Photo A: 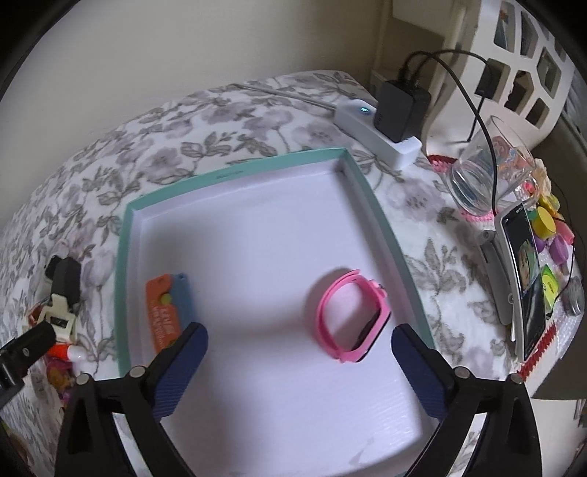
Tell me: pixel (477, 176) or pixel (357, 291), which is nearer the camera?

Pixel (357, 291).

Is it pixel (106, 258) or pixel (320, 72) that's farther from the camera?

Pixel (320, 72).

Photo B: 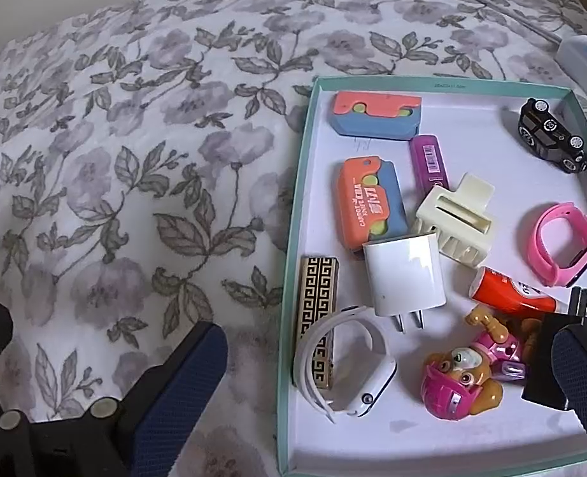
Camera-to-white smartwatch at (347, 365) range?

About 0.223 m.

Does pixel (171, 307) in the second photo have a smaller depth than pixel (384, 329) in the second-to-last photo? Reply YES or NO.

NO.

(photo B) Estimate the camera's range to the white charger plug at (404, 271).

About 0.206 m.

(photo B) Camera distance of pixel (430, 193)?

About 0.231 m.

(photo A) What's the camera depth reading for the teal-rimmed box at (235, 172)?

About 0.193 m.

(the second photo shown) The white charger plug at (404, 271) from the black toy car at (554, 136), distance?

About 0.168 m.

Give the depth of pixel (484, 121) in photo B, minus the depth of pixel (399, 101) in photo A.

0.128 m.

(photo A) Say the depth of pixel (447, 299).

About 0.168 m.

